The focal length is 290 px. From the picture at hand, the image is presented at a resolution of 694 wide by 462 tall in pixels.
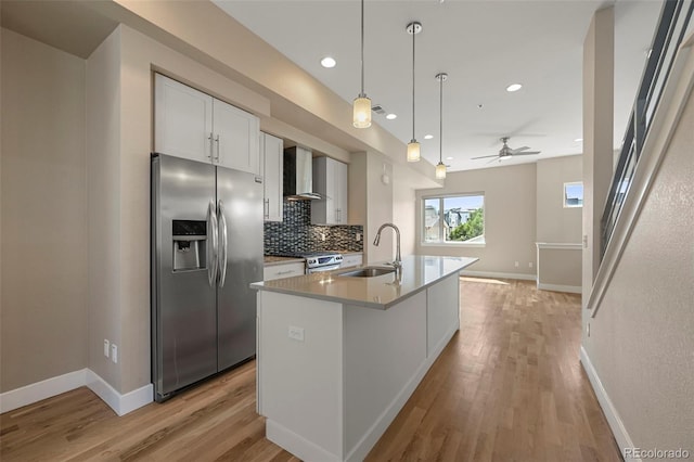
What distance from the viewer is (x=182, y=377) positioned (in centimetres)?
220

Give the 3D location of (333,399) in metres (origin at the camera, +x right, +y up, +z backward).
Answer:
(-0.07, -0.86, -1.48)

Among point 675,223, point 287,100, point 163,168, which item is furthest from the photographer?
point 287,100

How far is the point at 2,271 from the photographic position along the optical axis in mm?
1999

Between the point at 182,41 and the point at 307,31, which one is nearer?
the point at 182,41

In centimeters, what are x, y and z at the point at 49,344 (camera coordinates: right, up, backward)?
(-223, -85, -218)

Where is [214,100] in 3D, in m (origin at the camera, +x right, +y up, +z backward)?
(-1.18, 1.16, -2.58)

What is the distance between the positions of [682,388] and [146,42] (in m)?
3.44

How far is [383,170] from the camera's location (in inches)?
211

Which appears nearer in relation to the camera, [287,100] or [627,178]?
[627,178]

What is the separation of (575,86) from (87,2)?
465cm

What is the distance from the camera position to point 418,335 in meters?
2.42

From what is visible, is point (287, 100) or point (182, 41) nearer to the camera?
point (182, 41)

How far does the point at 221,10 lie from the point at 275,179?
178 cm

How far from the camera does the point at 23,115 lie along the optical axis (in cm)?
208

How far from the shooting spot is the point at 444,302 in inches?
124

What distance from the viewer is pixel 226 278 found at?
2.54 meters

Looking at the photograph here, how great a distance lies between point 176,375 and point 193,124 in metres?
1.98

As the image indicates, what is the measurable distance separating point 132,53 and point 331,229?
3.68 m

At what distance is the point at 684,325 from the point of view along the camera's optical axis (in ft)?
3.46

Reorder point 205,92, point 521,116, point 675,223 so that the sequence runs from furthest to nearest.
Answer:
point 521,116
point 205,92
point 675,223

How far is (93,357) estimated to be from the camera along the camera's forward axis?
7.52ft

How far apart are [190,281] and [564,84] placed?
450cm
